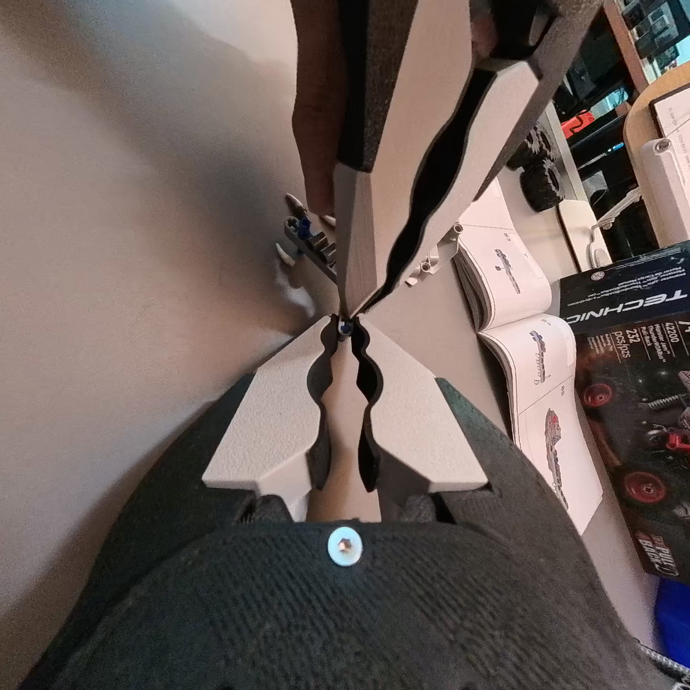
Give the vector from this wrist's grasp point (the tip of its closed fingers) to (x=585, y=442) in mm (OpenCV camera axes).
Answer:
(243, 113, 140)

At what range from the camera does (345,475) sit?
0.462 feet

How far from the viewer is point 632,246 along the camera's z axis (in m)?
1.39

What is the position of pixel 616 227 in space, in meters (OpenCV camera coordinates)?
(1.371, -0.593, 1.464)

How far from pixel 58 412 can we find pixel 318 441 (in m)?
0.09

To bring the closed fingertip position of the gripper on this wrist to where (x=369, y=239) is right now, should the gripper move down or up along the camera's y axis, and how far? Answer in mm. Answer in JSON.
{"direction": "up", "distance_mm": 22}

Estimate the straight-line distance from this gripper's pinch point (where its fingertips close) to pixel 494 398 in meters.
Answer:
0.15

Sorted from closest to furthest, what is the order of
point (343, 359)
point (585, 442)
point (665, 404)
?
point (343, 359)
point (665, 404)
point (585, 442)

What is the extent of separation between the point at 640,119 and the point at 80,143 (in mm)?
494

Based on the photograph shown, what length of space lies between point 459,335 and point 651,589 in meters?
0.37

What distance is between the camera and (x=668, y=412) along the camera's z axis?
10.21 inches

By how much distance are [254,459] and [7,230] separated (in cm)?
11.1

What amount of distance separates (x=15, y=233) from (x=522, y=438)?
0.30 meters

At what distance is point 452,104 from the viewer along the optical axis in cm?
8.3

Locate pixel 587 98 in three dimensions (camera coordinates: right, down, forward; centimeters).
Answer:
(121.5, -123.5, 144.9)

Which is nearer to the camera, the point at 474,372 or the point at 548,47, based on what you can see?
the point at 548,47

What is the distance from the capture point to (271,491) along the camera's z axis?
64mm

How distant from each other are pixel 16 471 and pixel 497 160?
188 mm

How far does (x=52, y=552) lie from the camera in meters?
0.08

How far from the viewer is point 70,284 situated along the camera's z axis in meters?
0.10

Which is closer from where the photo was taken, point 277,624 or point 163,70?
point 277,624

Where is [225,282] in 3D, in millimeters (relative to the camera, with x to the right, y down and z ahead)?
(-53, -28, 129)

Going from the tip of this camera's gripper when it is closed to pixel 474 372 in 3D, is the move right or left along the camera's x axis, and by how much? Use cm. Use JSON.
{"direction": "right", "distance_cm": 9.7}

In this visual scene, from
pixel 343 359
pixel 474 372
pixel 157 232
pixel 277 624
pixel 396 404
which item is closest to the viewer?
pixel 277 624

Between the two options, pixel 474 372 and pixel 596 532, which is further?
pixel 596 532

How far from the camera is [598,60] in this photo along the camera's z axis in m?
1.23

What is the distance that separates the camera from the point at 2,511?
8.1 cm
